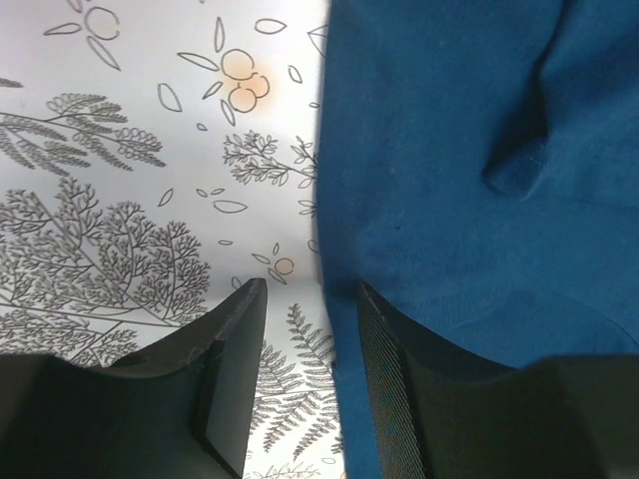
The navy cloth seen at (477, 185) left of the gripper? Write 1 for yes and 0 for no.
0
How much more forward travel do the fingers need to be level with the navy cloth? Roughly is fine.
3 cm
